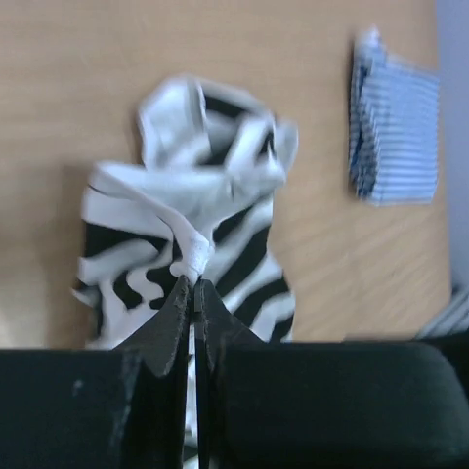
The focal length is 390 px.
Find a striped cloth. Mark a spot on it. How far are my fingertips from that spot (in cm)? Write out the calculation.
Where the fingertips would meet: pixel (194, 283), depth: about 14.9 cm
Striped cloth: pixel (394, 97), depth: about 42.4 cm
Forward = object depth - fingertip depth = 42.4 - 14.9 = 27.5 cm
Right of the fingertips: about 21.6 cm
Down from the fingertips: about -17.4 cm
Distance = sqrt(forward^2 + right^2 + down^2) = sqrt(27.5^2 + 21.6^2 + (-17.4)^2) = 39.1 cm
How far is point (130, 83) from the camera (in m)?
0.269
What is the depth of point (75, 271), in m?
0.255
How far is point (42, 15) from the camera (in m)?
0.232
